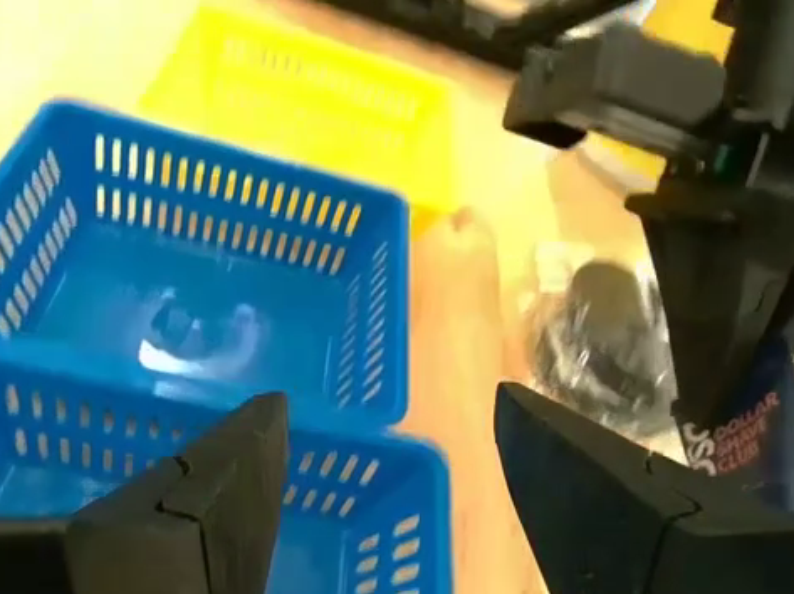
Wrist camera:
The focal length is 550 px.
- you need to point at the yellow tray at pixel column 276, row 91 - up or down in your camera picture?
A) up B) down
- A) up
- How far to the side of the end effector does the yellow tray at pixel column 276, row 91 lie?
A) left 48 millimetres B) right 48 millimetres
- A) left 48 millimetres
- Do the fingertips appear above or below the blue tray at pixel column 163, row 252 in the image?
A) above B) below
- B) below
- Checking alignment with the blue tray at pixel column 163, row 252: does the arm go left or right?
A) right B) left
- B) left
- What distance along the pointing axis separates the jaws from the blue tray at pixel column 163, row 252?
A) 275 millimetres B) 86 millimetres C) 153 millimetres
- C) 153 millimetres
